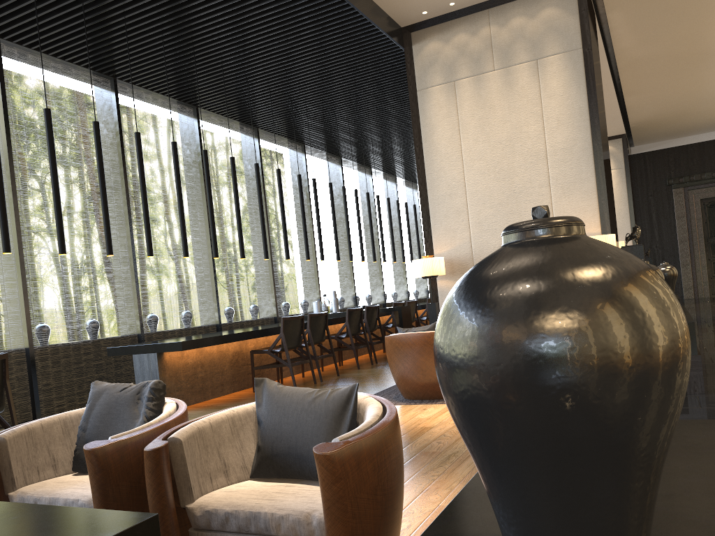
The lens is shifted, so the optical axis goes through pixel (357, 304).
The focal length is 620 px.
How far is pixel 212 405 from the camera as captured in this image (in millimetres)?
6328

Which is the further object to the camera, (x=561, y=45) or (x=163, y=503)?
(x=561, y=45)

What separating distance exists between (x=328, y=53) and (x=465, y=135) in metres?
1.95

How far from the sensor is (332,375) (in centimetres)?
784

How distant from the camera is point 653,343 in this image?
25.9 inches

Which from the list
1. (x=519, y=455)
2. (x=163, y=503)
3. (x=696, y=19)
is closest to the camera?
(x=519, y=455)

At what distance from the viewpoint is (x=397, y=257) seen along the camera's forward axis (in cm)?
1540

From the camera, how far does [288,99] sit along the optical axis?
29.5 feet

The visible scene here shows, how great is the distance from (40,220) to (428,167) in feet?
59.0

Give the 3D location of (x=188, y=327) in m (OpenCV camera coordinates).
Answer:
(-2.31, 0.31, 8.43)

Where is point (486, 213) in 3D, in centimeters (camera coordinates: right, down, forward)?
(151, -107, 724)

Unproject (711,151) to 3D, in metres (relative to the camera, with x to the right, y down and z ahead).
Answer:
(9.44, -4.09, 16.47)

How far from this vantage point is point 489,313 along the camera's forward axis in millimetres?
698

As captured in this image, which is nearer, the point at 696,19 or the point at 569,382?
the point at 569,382

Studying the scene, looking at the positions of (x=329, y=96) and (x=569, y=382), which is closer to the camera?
(x=569, y=382)

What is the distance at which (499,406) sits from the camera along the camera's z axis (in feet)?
2.27

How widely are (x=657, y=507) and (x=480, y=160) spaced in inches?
260

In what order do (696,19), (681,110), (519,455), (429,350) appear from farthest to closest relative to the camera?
(681,110) → (696,19) → (429,350) → (519,455)

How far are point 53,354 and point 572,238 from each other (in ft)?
22.3

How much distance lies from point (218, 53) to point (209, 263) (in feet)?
9.66

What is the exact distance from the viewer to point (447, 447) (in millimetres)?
3637

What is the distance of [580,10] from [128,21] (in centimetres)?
474

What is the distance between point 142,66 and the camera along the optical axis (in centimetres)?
736
